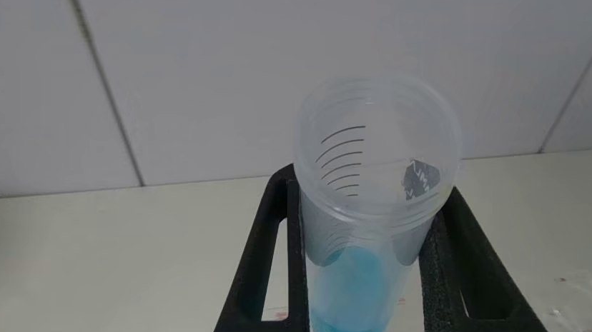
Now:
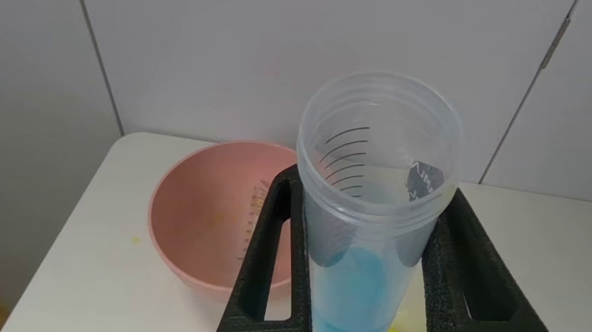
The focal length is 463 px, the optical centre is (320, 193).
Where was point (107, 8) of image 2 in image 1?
out of view
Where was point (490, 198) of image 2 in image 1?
[134, 208]
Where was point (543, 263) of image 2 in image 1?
[182, 275]
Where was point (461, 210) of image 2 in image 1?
on the gripper
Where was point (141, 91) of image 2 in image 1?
out of view
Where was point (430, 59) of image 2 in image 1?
out of view
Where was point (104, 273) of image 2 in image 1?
out of view
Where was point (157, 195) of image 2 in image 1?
out of view
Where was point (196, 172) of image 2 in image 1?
out of view
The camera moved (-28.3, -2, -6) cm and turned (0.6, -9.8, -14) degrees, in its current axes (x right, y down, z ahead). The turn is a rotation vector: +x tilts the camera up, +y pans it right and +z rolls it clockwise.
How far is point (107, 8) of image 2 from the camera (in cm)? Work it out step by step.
In image 1: out of view, so can't triangulate
Depth ≈ 39.2 cm
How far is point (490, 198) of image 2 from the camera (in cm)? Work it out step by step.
In image 1: (134, 208)
Lens distortion: small
Corrected for the turn = (134, 208) rotated by (-0.6, 9.8, 14) degrees = (221, 178)
Disparity in x = 221 - 490 = -269 px
Pixels from centre = 221 - 320 = -99 px
Depth = (focal length · move right - pixels from centre · move ahead) / disparity = (463 · (-28.3) - (-99) · (-6)) / (-269) = (-13102.9 - 594) / (-269) = -13696.9 / (-269) = 50.9 cm
